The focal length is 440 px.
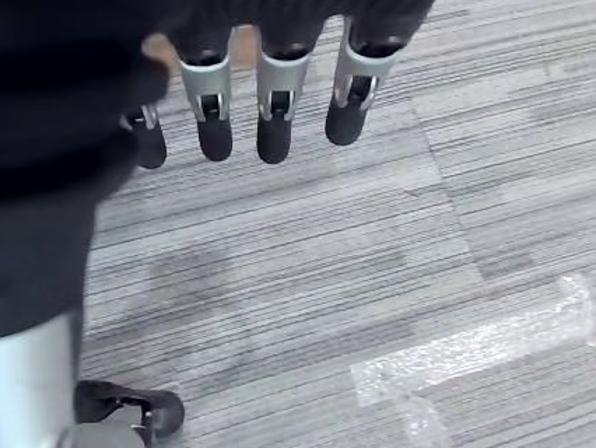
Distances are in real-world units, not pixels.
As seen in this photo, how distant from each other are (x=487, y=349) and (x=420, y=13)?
57.1cm

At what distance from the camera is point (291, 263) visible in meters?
0.57

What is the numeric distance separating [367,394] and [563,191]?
0.38m

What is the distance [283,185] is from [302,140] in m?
0.07

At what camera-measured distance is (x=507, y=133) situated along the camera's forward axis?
2.214 ft

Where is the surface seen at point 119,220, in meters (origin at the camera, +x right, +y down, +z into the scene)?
(-0.230, -0.005, 0.540)

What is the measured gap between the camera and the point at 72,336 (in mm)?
78

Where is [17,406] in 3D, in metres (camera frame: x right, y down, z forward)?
(-0.049, 0.032, 0.070)

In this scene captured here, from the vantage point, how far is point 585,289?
638mm

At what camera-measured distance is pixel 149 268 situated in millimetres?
536

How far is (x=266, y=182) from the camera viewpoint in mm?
594

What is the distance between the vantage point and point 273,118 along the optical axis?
188mm

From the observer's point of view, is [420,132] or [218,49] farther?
[420,132]

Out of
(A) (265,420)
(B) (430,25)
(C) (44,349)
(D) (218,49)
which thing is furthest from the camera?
(B) (430,25)

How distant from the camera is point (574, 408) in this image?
59.8 centimetres

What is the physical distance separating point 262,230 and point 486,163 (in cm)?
32.2

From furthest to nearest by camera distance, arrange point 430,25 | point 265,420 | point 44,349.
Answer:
point 430,25 > point 265,420 > point 44,349

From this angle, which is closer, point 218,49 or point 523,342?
point 218,49

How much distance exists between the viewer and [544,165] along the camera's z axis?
0.67 metres

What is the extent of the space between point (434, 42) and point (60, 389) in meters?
0.72

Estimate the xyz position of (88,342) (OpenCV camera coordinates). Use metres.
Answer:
(-0.255, 0.146, 0.503)

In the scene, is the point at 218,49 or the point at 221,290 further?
the point at 221,290

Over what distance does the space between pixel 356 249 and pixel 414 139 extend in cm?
18.0
